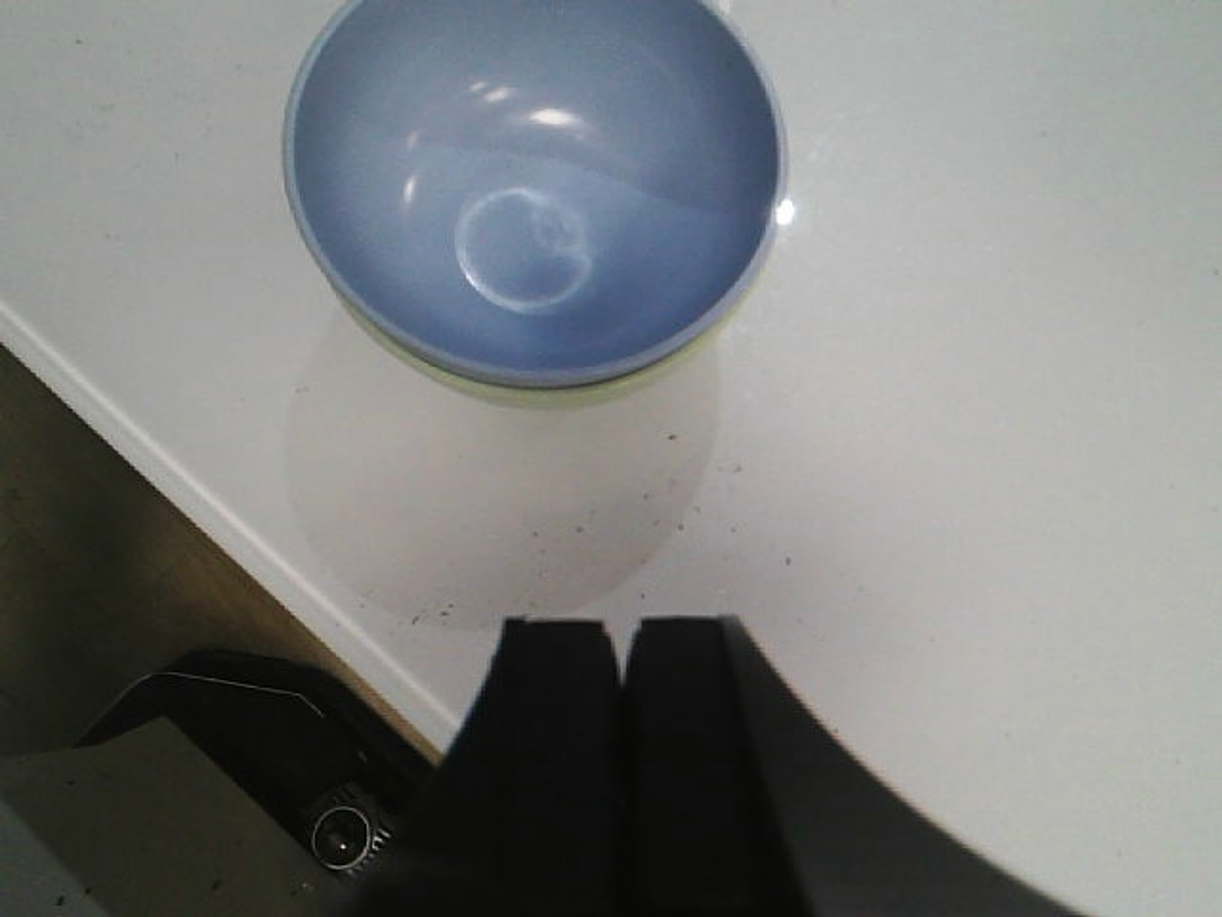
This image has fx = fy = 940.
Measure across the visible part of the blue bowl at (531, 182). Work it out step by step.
True size ≈ 13.2 cm
Edges: (289, 193), (778, 193)
Size in the image = 778 - 289 = 489 px
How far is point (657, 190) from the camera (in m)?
0.310
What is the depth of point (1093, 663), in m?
0.285
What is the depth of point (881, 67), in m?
0.354
